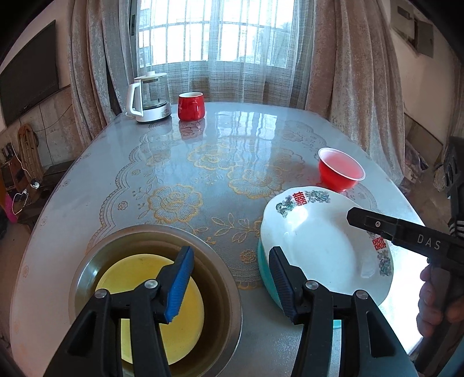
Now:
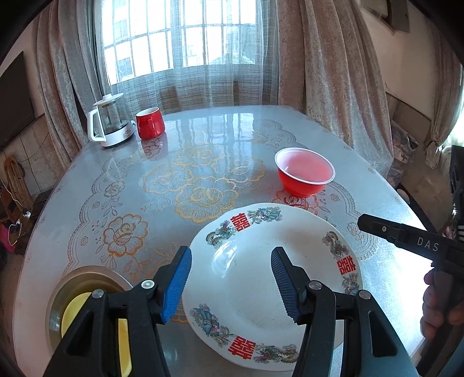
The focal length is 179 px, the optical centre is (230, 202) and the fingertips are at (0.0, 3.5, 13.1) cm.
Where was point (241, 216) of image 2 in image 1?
[300, 194]
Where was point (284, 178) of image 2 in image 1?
[325, 171]
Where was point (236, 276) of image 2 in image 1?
[297, 243]
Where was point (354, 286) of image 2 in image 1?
[386, 259]
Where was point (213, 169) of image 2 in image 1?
[259, 156]
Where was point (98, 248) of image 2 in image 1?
[142, 213]
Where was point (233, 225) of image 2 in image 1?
[295, 200]
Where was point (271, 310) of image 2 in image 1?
[327, 274]
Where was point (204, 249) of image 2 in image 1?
[274, 217]
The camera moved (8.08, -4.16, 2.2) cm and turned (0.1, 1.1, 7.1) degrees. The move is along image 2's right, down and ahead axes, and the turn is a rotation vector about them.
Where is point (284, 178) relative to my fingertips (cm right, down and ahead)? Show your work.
Same point in image 1: (325, 171)
Lens distortion: too large to triangulate
Estimated depth ≈ 29.4 cm
Right of the camera ≈ 9.1 cm
Down from the camera ≈ -4.1 cm
Offset = (right, down, depth) - fingertips = (9.1, -4.1, 29.4) - (0.0, 3.5, 13.1) = (9.1, -7.6, 16.3) cm
Between the fingers? no
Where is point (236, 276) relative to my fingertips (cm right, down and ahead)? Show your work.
Same point in image 1: (297, 243)
Lens distortion: too large to triangulate
Estimated depth ≈ 19.3 cm
Right of the camera ≈ 0.6 cm
Down from the camera ≈ 8.5 cm
Offset = (right, down, depth) - fingertips = (0.6, 8.5, 19.3) - (0.0, 3.5, 13.1) = (0.6, 5.0, 6.2) cm
Between the fingers? no
